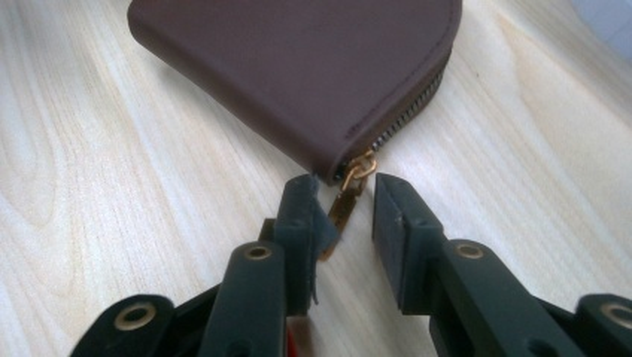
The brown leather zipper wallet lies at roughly 10.4cm from the camera.
